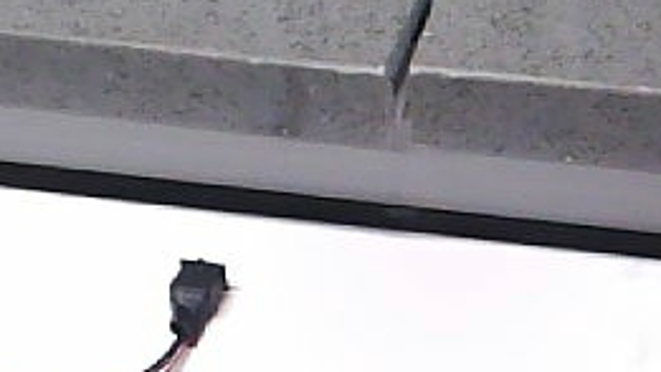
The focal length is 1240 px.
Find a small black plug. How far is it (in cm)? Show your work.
Location: (198, 289)
Edges: (178, 334), (209, 262)
Apparent size = sqrt((209 - 178)**2 + (334 - 262)**2) = 78 px
Physical size ~ 3.5 cm
Distance from the camera = focal length * physical size / apparent size = 1240 * 3.5 / 78 = 55.6 cm
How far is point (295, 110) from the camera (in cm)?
52.6
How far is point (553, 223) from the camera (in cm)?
57.2
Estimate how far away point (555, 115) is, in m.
0.505
